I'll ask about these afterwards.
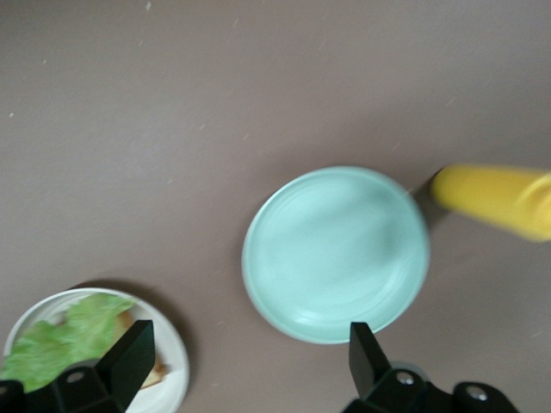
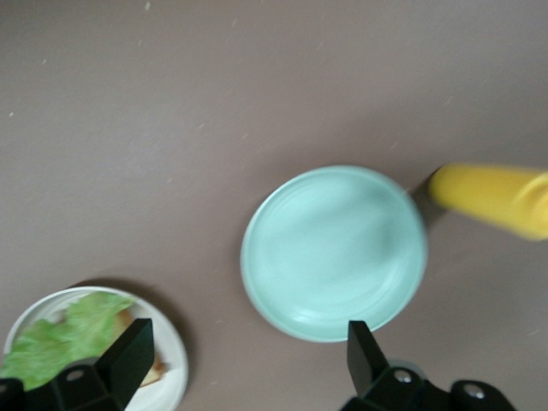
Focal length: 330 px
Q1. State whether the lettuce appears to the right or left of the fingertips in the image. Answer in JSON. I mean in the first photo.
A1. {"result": "left"}

